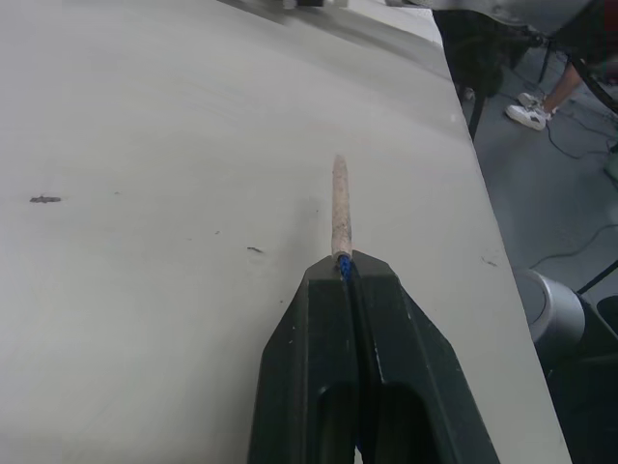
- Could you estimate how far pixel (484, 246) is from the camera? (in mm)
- 161 mm.
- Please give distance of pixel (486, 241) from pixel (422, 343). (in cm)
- 11.7 cm.
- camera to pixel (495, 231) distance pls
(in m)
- 0.170 m.
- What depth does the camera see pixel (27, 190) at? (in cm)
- 11.5 cm.
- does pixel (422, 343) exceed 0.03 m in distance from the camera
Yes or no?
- Yes.
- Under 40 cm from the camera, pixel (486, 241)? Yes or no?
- Yes.
